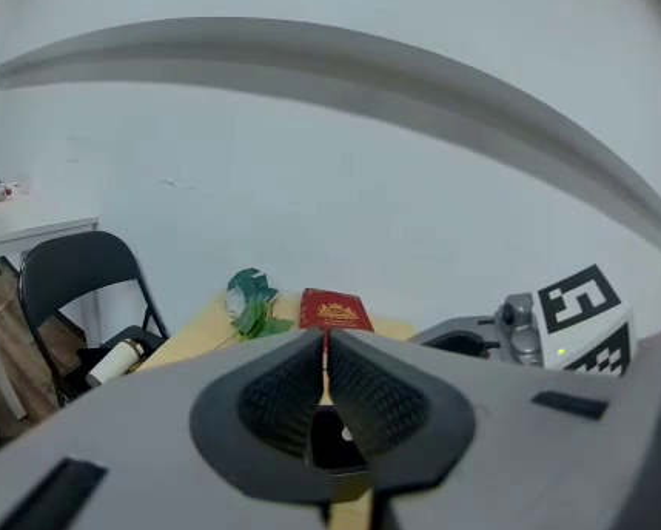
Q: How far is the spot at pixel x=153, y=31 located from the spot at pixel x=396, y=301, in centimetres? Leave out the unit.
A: 121.9
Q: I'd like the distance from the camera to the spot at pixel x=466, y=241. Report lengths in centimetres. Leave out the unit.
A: 67.9
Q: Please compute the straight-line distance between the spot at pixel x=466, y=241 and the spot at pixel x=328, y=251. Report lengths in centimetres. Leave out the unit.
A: 43.6
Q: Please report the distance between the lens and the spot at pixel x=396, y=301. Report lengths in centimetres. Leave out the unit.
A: 75.2
